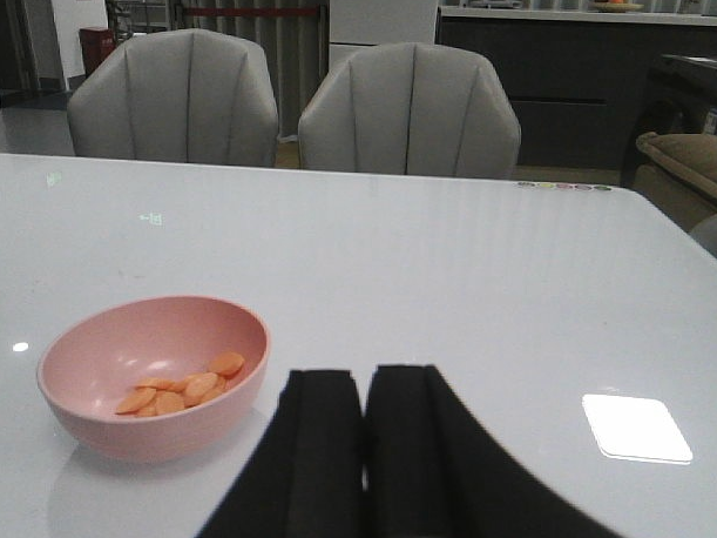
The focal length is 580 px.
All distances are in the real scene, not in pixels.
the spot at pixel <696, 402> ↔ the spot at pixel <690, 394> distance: 0.9 centimetres
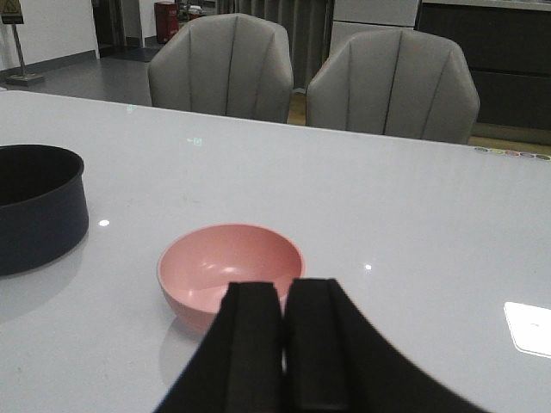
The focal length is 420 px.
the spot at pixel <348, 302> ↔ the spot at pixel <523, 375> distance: 35.3 centimetres
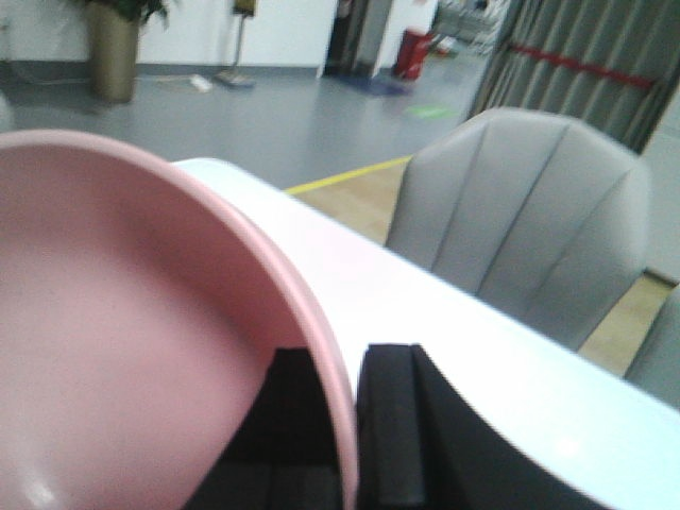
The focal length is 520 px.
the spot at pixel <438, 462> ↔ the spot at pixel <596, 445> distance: 51.2 centimetres
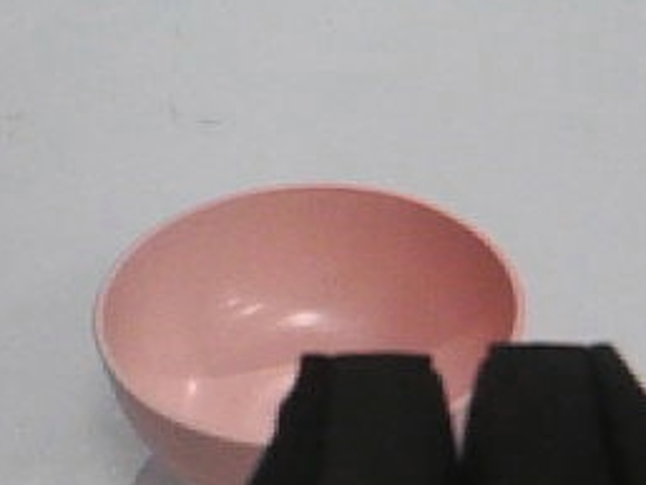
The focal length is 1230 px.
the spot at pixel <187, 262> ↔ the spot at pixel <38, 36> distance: 30.3 centimetres
